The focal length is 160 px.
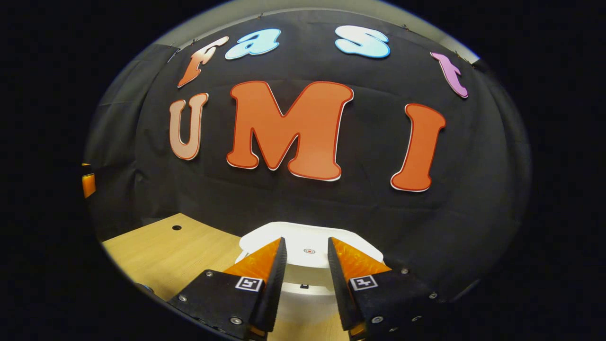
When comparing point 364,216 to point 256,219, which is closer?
point 364,216

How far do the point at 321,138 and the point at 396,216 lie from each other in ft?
1.186

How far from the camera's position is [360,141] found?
358 millimetres

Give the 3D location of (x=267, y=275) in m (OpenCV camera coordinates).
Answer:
(-0.024, 0.075, 0.077)

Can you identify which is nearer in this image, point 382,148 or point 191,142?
point 382,148

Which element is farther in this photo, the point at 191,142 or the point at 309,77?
the point at 191,142

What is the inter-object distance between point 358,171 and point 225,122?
1.391 ft

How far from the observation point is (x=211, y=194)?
516 mm

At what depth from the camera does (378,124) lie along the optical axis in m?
0.334

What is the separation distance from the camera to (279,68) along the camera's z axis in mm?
322

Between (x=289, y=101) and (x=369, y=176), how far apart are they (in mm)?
309

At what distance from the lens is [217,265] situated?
14.54 inches

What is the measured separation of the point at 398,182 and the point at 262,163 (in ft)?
1.293

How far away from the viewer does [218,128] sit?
0.408m

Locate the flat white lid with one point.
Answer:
[307, 239]

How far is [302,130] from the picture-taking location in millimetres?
367

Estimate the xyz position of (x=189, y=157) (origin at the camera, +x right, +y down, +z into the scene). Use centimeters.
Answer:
(-45.1, -8.2, 47.1)

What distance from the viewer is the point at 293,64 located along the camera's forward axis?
1.026 feet
